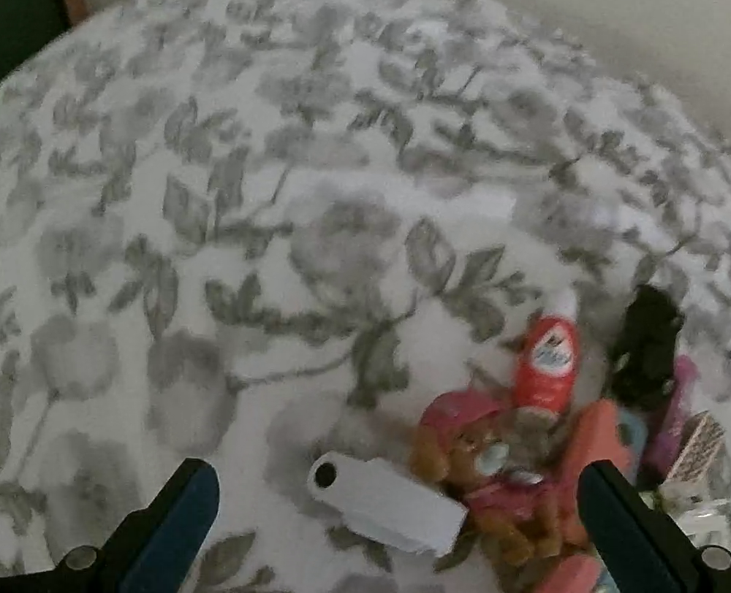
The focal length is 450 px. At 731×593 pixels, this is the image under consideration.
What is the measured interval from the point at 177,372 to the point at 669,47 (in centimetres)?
53.2

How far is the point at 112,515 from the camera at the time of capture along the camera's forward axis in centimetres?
16.6

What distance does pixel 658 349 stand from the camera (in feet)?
0.625

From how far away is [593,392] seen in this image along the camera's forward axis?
0.205 m

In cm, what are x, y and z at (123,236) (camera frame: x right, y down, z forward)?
(-14.5, -3.8, 24.0)

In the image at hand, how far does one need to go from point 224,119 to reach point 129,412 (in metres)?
0.206

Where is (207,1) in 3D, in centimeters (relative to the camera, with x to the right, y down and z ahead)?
(-17.9, -33.2, 40.1)

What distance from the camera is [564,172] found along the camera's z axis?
27.9cm

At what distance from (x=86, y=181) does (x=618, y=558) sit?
1.125 ft

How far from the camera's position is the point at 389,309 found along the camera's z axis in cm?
22.2

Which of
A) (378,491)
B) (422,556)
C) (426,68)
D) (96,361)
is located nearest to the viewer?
(378,491)

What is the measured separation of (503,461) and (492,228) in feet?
0.451

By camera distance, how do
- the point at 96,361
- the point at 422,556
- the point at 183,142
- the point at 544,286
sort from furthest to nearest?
the point at 183,142
the point at 544,286
the point at 96,361
the point at 422,556

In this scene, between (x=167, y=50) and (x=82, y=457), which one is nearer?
(x=82, y=457)

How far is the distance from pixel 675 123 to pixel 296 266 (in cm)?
37.6

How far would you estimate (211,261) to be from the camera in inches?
9.13

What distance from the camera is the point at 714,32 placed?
0.982ft

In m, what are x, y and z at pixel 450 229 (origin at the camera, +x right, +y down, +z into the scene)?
(0.047, -0.038, 0.247)

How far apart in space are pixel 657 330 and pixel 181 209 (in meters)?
0.273

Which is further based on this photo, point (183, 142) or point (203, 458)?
point (183, 142)

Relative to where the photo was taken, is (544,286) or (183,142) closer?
(544,286)

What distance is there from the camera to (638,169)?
0.290 m

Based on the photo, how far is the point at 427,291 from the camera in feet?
0.747
